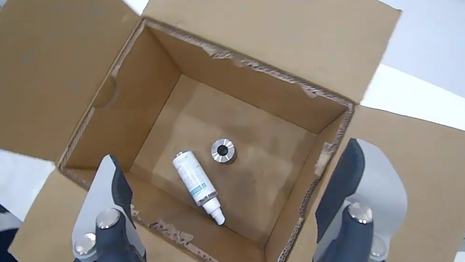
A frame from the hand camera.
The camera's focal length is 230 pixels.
The white tube less wide than 8 cm? (Y/N)
Y
How wide is the short metal cylinder at (224,152), so I know how far to open the claw? [centimetres]
4.2
What's the span of the white tube along its longest direction? [centimetres]
13.8
Which of the short metal cylinder at (224,152) and the cardboard box is the camera farther from?
short metal cylinder
